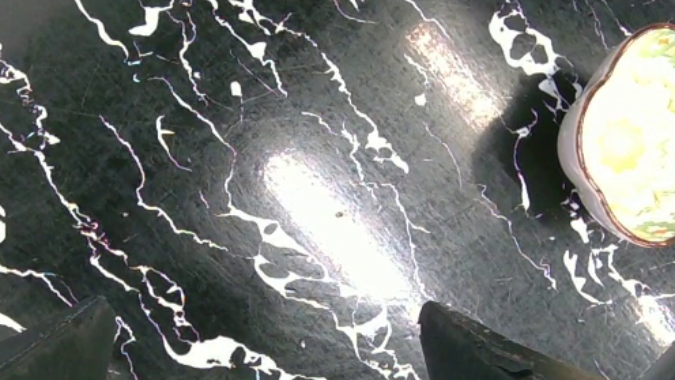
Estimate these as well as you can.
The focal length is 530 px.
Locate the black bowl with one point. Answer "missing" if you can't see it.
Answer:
missing
